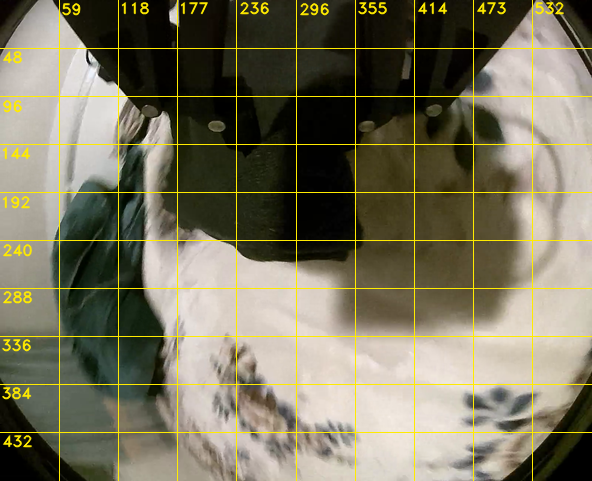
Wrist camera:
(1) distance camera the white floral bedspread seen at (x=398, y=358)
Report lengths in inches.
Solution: Close to 4.7 in.
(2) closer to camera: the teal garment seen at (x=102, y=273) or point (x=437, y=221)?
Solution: Point (x=437, y=221) is closest.
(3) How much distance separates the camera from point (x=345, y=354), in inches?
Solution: It's roughly 5.8 in from the lens.
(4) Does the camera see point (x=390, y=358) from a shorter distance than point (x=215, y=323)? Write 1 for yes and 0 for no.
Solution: 1
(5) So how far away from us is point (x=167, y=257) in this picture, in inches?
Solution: Roughly 15.6 in from the viewpoint.
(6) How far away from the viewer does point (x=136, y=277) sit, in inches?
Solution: Point (x=136, y=277) sits about 20.5 in away.
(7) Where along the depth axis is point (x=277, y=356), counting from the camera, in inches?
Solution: 7.7 in.
